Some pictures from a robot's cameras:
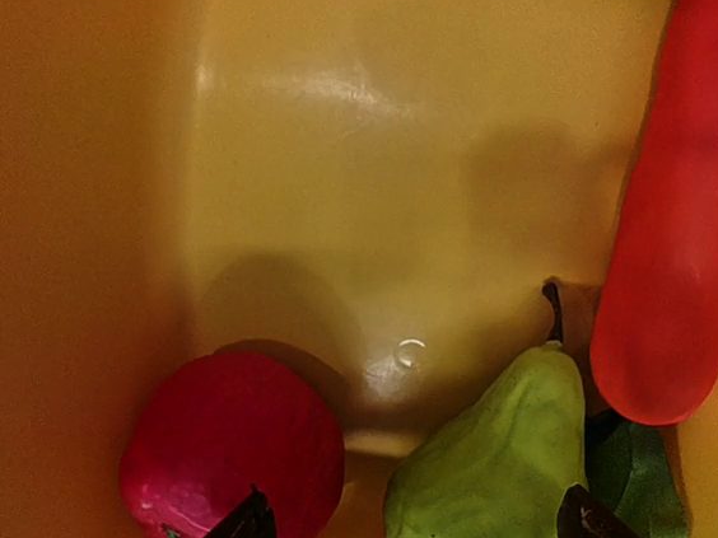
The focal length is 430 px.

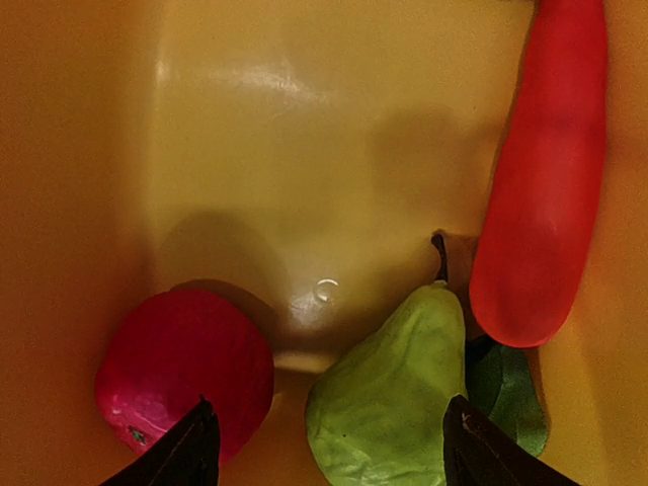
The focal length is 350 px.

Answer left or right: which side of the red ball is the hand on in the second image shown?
right
